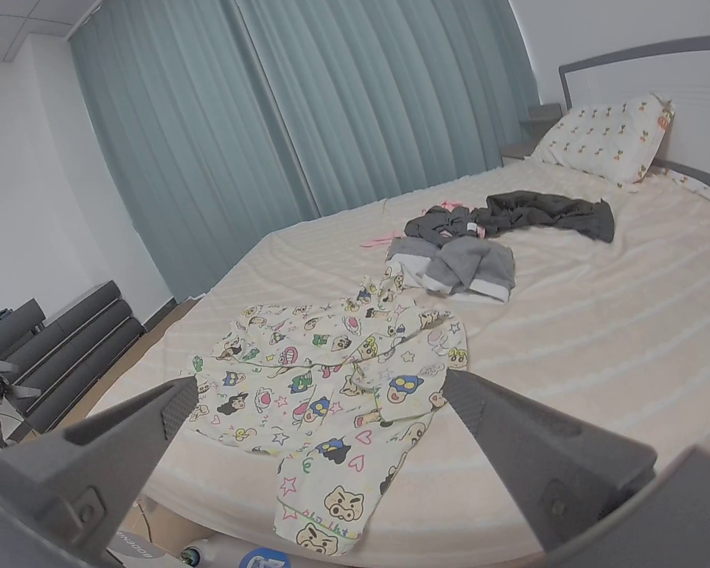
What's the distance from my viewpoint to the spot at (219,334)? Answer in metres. 0.732 metres
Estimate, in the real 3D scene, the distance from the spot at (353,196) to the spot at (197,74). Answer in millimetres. 1430 millimetres
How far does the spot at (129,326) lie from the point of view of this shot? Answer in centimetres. 174.0 centimetres
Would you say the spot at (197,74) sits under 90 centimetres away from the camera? No
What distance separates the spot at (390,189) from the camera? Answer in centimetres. 170.9 centimetres
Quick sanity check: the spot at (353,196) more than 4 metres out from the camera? No
